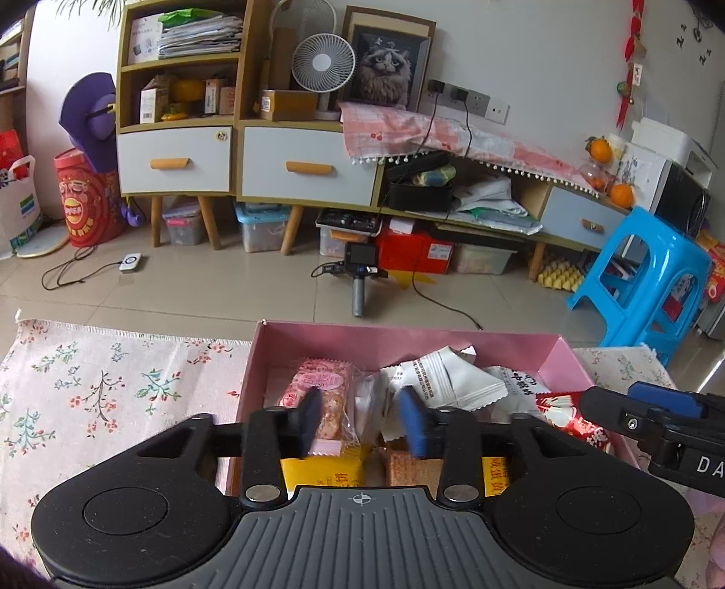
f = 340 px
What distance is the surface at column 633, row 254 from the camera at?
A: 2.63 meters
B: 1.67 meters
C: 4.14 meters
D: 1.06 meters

D: 1.06 meters

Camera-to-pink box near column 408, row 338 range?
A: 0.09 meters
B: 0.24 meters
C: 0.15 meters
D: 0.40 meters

B: 0.24 meters

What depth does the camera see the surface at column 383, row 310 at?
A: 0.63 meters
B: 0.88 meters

B: 0.88 meters

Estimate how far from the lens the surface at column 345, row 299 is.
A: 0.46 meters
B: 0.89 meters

B: 0.89 meters

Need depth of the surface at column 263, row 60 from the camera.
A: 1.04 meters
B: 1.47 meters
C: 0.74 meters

C: 0.74 meters

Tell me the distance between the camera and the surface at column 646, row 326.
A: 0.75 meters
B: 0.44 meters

A: 0.75 meters

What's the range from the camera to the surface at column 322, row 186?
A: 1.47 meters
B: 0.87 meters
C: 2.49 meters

B: 0.87 meters

